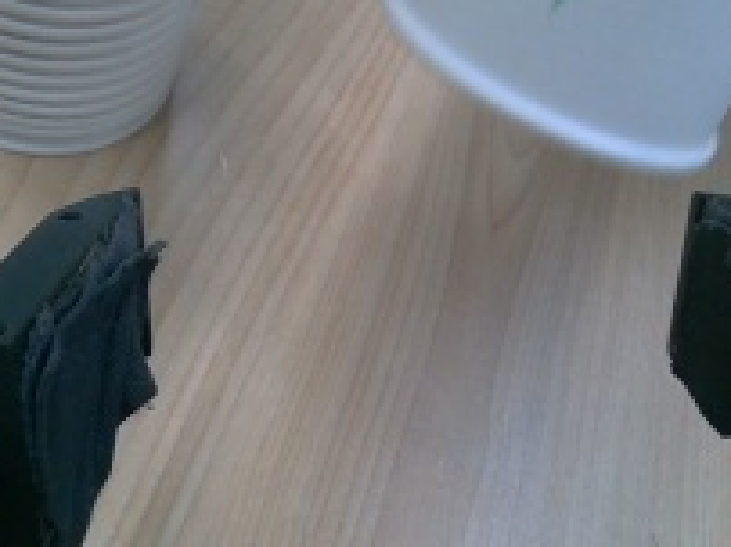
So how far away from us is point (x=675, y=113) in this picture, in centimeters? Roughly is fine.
I'd estimate 11 centimeters.
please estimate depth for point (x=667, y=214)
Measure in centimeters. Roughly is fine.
I'd estimate 27 centimeters.
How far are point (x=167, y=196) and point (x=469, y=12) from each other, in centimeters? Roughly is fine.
I'd say 11 centimeters.
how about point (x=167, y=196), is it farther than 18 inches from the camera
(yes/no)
no
